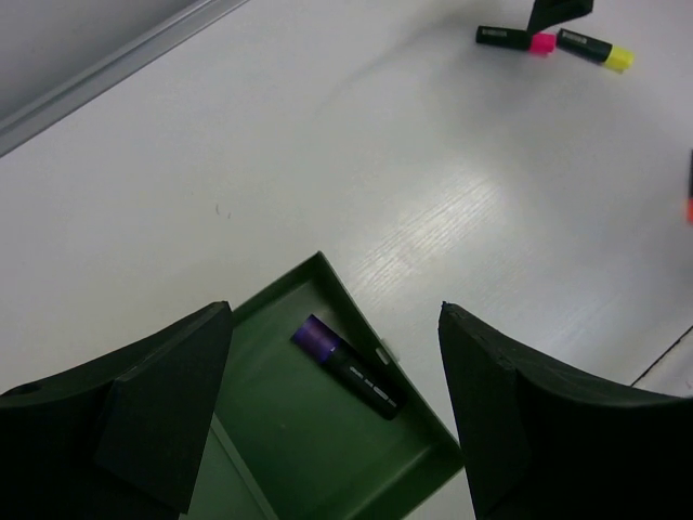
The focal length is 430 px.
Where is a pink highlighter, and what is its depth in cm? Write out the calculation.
Position in the image: (499, 37)
Endpoints: (477, 35), (555, 45)
Apparent span = √((555 − 477)² + (45 − 35)²) = 79 px
Real span ≈ 10.8 cm
Depth = focal length × real span ÷ apparent span = 430 × 10.8 ÷ 79 = 58.8 cm
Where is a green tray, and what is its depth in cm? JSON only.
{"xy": [297, 449], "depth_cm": 33.4}
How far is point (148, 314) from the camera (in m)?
0.493
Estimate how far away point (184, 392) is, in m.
0.110
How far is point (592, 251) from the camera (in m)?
0.534
